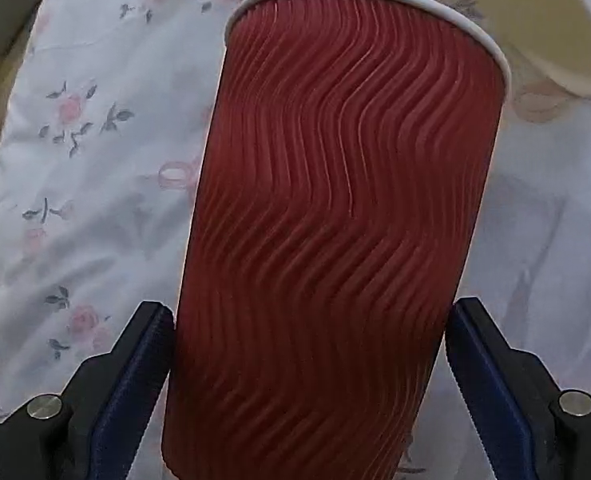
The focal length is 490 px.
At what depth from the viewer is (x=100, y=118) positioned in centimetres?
25.4

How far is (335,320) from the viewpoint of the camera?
9.9cm

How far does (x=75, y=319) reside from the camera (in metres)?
0.233

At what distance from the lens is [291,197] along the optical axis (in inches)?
3.89

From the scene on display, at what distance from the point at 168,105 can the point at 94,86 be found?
7.0 centimetres

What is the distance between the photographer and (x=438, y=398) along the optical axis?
0.161m

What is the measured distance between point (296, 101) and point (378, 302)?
0.045 m

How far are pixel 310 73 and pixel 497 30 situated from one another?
0.377ft

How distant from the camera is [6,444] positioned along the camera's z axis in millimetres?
68

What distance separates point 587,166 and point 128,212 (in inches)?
7.98

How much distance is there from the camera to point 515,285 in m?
0.154

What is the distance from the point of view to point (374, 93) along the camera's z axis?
9.6 cm

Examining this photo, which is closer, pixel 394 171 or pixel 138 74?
pixel 394 171

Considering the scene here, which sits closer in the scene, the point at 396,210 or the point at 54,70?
the point at 396,210

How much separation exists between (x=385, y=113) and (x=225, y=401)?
7.0cm

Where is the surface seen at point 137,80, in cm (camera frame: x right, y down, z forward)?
(-8.6, -8.4, 24.5)

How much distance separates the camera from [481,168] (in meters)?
0.110

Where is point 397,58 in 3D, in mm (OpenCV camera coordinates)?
(21, -37, 96)

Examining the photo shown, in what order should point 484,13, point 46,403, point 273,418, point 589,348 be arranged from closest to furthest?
point 46,403
point 273,418
point 589,348
point 484,13

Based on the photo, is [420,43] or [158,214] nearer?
[420,43]

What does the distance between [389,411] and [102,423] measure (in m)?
0.062

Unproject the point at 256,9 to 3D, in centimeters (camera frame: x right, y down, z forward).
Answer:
(-0.9, -5.4, 10.6)

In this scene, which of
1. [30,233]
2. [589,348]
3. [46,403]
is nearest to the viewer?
[46,403]
